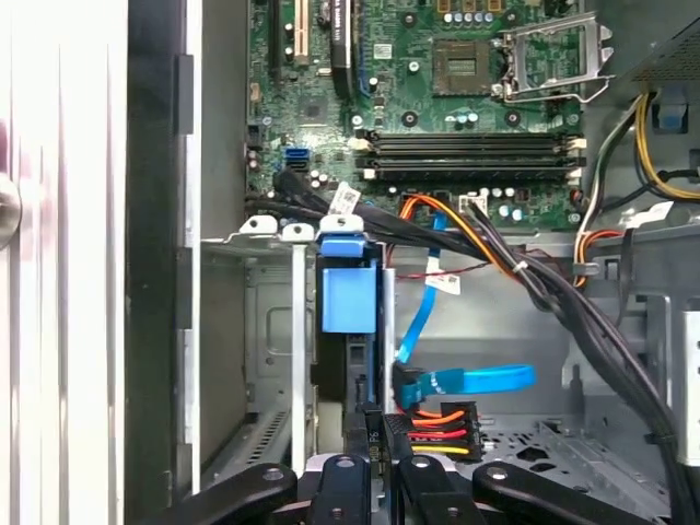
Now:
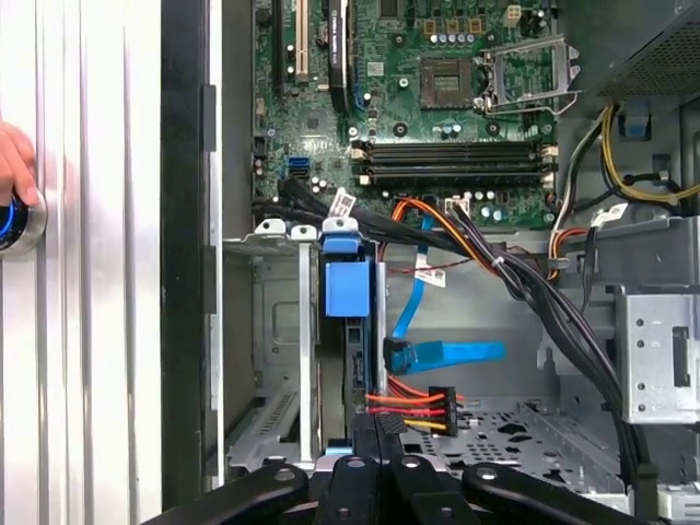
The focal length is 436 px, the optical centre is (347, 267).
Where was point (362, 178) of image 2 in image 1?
[367, 172]
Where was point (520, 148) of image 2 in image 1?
[542, 140]
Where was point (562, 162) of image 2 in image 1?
[590, 156]
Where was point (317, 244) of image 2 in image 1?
[315, 245]
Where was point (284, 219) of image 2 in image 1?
[279, 216]
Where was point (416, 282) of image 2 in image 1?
[427, 289]
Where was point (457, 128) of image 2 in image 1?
[473, 117]
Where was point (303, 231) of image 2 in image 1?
[297, 230]
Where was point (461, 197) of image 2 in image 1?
[477, 194]
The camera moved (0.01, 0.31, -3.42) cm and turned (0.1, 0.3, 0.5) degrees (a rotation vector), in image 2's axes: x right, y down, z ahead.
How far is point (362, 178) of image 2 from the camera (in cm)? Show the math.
Match in image 1: (367, 172)
Lens distortion: small
Corrected for the turn = (367, 172) rotated by (-0.1, -0.3, -0.5) degrees = (364, 173)
Disparity in y = 173 - 178 = -5 px, too small to triangulate
Estimated depth: about 33.2 cm
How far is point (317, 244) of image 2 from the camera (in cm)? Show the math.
Match in image 1: (315, 245)
Lens distortion: small
Corrected for the turn = (315, 245) rotated by (-0.1, -0.3, -0.5) degrees = (313, 246)
Disparity in x = 313 - 317 = -4 px, too small to triangulate
Estimated depth: about 21.9 cm
